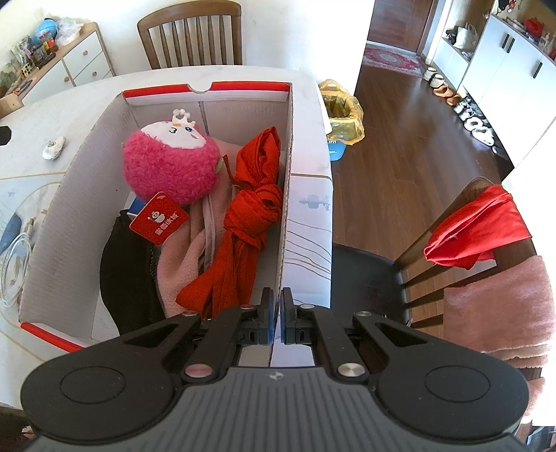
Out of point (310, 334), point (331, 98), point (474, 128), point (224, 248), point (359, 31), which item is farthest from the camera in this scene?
point (474, 128)

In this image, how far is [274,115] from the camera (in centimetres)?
26.4

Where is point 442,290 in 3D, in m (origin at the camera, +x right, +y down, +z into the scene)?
(0.326, 0.112, 0.423)

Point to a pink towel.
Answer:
[500, 313]

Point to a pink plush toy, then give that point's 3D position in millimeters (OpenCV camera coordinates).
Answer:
(170, 163), at (-87, -57, 197)

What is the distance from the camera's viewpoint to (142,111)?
26.3cm

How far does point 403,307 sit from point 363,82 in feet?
5.780

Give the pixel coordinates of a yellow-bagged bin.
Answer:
(342, 114)

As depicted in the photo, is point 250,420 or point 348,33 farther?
point 348,33

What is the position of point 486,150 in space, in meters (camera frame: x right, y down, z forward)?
(1.610, -0.627, 1.418)

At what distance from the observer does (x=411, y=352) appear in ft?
0.190

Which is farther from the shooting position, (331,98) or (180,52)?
(331,98)

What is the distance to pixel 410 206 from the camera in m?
1.161

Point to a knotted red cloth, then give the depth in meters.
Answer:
(249, 216), 0.204 meters

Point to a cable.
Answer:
(13, 264)

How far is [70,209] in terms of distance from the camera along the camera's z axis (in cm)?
19.3

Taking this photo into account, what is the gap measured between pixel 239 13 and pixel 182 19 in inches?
9.83

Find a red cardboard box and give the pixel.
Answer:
(288,145)

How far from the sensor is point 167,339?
0.067m

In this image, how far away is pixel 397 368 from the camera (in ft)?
0.173

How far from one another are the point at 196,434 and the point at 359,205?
120.1 centimetres

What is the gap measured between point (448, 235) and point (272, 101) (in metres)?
0.349

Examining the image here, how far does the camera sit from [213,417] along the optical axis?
4.0cm
